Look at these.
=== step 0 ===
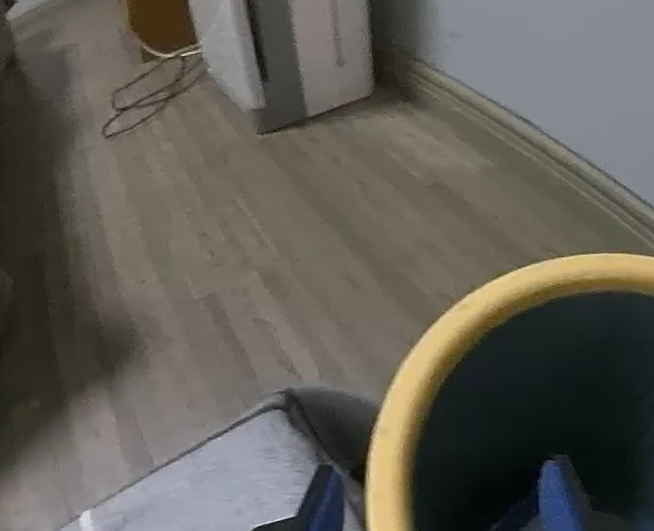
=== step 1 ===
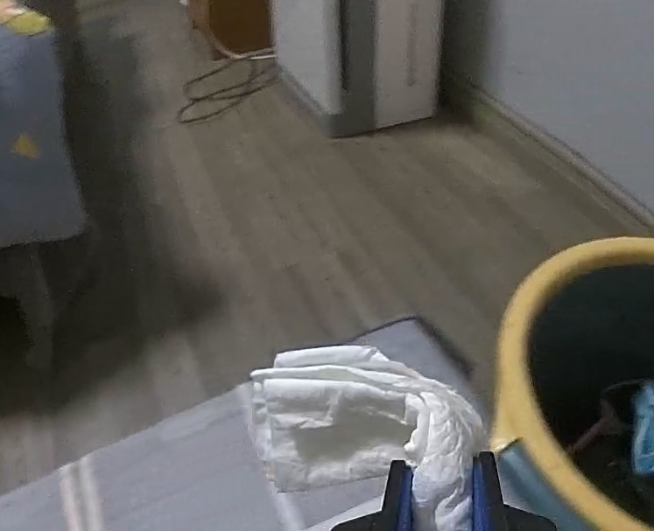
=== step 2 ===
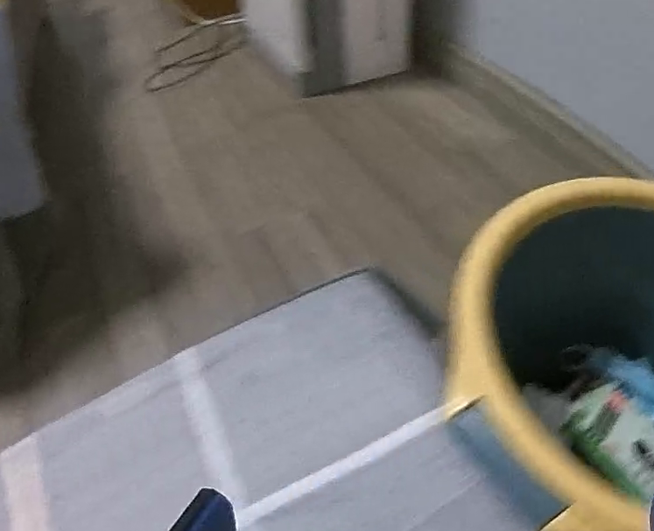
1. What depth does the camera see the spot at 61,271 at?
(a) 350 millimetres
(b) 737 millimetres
b
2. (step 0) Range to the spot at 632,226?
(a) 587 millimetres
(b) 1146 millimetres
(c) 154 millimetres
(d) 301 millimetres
a
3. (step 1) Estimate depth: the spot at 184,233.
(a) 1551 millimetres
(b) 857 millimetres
b
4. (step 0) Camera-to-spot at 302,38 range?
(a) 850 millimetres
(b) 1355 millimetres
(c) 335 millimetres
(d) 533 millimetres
a
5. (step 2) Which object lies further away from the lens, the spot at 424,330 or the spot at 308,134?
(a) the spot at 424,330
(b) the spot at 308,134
b
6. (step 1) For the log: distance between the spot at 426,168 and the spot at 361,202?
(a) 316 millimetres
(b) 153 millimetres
b
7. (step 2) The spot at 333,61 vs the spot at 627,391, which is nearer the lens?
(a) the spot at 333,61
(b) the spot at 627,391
b
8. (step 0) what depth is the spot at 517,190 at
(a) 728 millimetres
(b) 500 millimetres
a
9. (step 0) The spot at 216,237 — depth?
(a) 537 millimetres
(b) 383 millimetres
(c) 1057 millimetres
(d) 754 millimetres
d
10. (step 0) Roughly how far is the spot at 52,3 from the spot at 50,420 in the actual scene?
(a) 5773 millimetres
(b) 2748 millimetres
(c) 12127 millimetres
b
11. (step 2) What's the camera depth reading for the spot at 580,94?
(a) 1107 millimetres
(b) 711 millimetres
b
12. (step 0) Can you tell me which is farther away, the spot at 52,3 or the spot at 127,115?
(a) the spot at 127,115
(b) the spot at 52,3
b
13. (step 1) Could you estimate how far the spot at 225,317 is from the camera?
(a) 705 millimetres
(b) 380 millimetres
a
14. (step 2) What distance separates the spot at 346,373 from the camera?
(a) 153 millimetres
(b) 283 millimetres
b
